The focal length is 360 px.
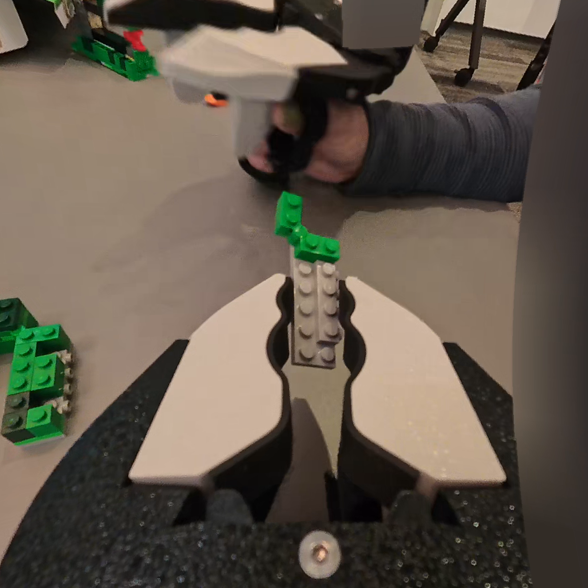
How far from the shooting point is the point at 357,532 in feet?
0.165

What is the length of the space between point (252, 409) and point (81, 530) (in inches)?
1.30

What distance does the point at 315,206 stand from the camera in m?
0.279

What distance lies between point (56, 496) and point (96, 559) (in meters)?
0.015

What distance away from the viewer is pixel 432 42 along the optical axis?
2.903 meters

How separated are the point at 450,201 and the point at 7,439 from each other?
12.74 inches

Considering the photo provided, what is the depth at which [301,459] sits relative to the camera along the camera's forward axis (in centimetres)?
15.5

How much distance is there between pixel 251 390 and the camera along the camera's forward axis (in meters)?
0.080

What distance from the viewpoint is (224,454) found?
6.7 cm

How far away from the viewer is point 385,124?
25.8cm

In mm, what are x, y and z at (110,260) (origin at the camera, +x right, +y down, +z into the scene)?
(-108, -20, 221)

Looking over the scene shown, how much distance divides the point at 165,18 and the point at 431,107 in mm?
201

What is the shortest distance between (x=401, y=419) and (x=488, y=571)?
2.9cm

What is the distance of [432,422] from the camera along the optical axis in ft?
0.232

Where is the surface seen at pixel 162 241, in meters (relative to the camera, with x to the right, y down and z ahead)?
(-0.083, -0.033, 0.236)

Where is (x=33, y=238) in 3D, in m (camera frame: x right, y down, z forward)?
(-0.154, -0.032, 0.226)

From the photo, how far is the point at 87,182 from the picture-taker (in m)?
0.267

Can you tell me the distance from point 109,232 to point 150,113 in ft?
0.552
